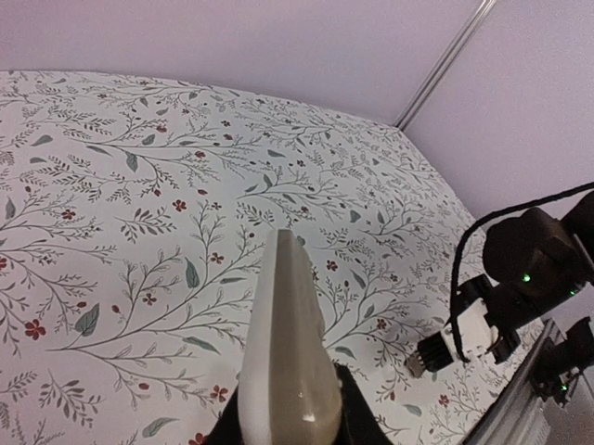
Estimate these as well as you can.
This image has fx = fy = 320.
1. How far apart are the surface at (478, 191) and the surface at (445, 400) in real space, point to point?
About 631 millimeters
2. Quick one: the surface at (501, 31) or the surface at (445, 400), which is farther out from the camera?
The surface at (501, 31)
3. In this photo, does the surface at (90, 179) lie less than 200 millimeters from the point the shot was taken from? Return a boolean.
False
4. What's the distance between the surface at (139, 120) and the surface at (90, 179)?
About 143 millimeters
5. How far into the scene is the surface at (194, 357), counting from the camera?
About 243 millimeters
